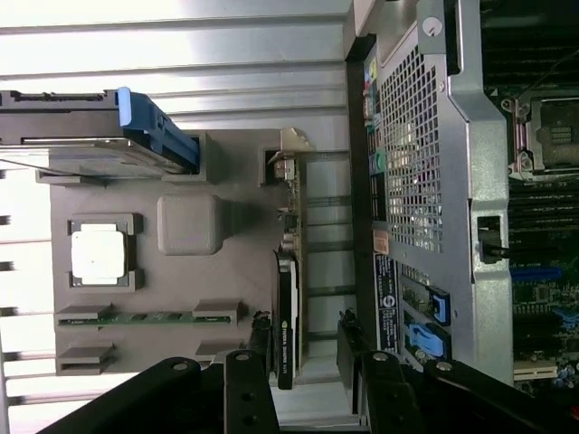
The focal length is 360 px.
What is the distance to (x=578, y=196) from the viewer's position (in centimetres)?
30.1

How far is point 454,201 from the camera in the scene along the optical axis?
0.158 m

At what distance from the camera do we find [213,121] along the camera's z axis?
309 millimetres

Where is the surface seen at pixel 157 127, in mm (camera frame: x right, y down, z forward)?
(-64, -46, 174)

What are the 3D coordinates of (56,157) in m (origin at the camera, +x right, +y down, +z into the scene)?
(-0.123, -0.034, 0.187)

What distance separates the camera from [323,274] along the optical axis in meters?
0.317

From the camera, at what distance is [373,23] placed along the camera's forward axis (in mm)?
240

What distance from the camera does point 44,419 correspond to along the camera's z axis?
12.38 inches

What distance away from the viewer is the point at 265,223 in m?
0.309

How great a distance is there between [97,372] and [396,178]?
0.903ft

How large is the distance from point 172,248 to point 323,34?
9.45 inches

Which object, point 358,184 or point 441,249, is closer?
point 441,249

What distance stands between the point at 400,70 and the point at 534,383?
285mm

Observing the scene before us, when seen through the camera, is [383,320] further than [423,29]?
Yes

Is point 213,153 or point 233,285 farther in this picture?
point 233,285

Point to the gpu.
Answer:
(285, 311)

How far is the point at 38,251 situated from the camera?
0.308 m

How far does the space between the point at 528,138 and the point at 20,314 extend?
0.463 meters
